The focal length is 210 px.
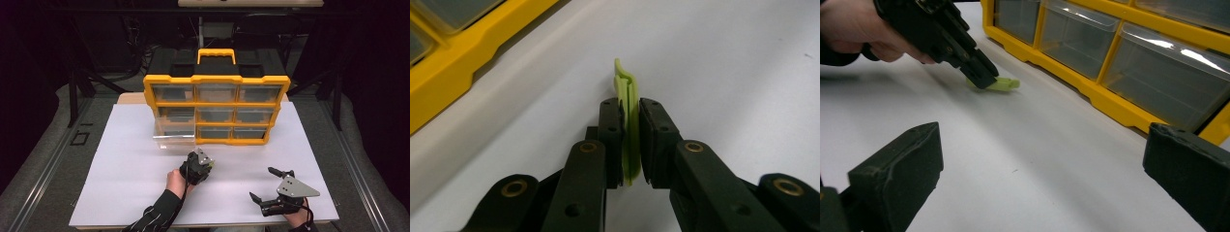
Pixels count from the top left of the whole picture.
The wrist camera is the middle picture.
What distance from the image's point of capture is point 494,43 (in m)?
0.138

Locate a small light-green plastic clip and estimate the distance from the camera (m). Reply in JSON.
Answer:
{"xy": [630, 120], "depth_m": 0.094}

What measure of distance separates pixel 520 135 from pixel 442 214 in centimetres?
5.7

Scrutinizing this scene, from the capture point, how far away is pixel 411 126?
0.129 metres

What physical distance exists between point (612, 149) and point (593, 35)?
104mm

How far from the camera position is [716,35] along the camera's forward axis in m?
0.144

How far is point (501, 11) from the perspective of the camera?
0.134 m

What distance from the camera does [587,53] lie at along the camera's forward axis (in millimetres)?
147

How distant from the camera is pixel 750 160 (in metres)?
0.111

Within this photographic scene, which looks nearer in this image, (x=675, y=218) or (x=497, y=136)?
(x=675, y=218)

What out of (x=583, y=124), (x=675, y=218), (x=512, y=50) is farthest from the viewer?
(x=512, y=50)

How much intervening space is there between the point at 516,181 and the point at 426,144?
11.1 centimetres

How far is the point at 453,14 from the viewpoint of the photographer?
0.122 m

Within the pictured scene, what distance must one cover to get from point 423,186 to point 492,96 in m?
0.064

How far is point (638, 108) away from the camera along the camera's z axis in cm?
9.8

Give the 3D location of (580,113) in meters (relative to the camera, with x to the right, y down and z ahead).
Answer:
(-0.021, -0.002, 0.130)

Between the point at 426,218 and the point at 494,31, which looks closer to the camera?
the point at 426,218

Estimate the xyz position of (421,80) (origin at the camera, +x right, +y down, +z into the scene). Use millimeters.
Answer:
(-111, -20, 119)
